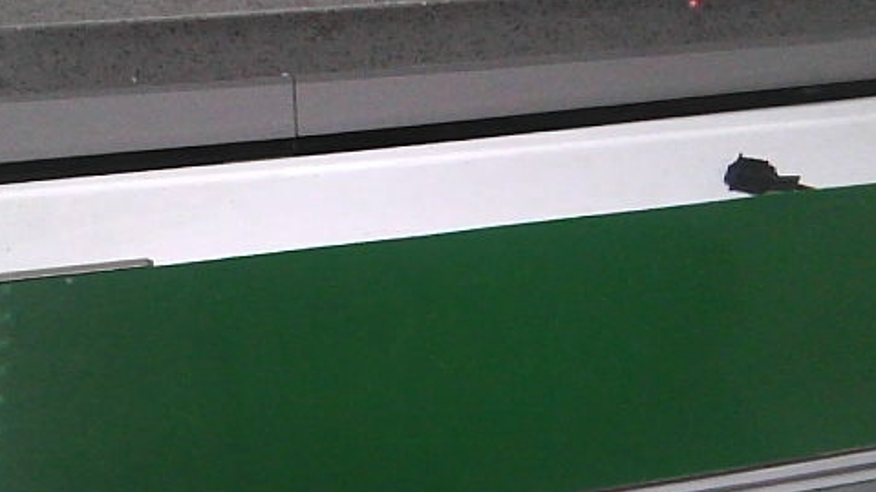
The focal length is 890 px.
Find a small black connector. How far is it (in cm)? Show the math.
Location: (752, 174)
Endpoints: (727, 171), (804, 185)
Size in the image = √((804 - 727)² + (185 - 171)²) = 78 px
True size ≈ 4.7 cm
Depth = focal length · true size / size in the image = 890 · 4.7 / 78 = 53.6 cm
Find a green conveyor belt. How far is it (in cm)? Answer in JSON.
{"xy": [150, 416], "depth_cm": 33.8}
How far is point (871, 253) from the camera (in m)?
0.41
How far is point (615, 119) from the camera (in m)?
0.60
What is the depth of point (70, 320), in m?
0.37
